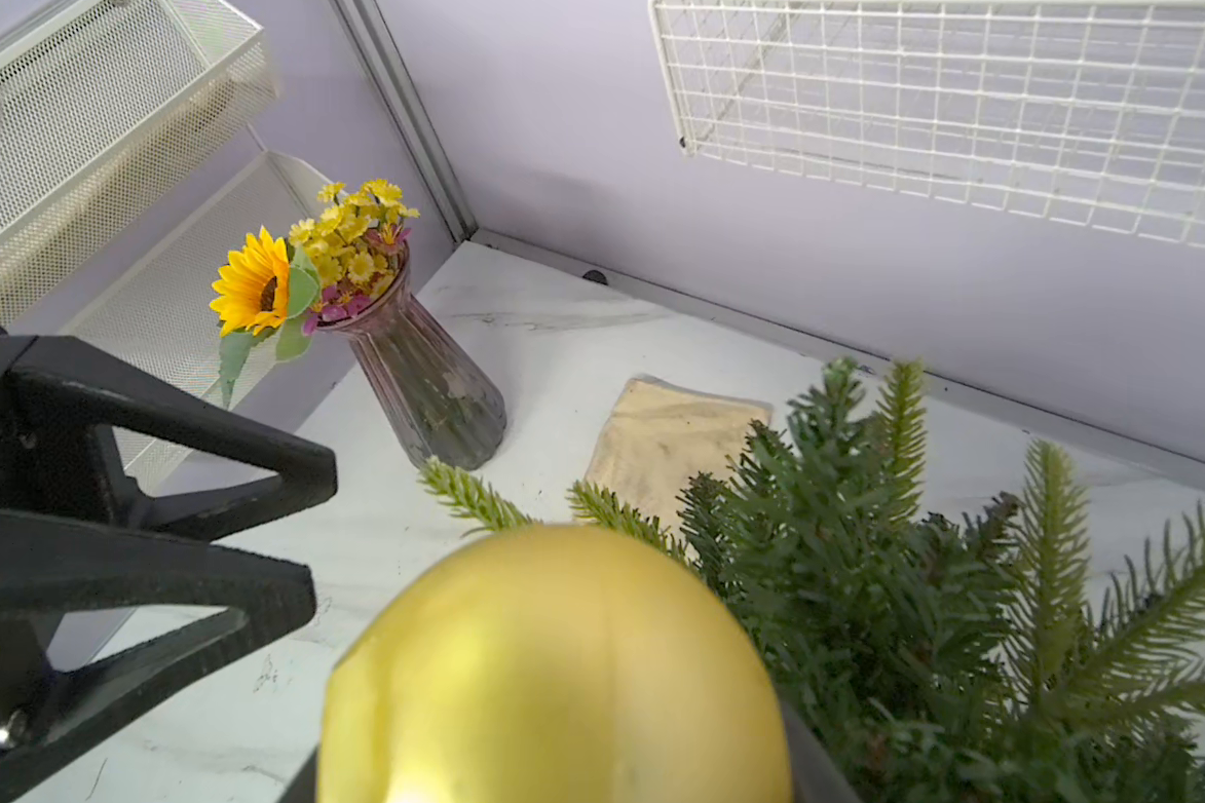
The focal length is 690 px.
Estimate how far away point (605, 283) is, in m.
0.77
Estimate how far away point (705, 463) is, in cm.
58.1
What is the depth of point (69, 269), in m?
0.47
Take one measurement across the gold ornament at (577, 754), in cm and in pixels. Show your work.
Physical span ≈ 5.1 cm
Opposite edges: (319, 754), (787, 754)
Span in pixels = 787 − 319 = 468 px
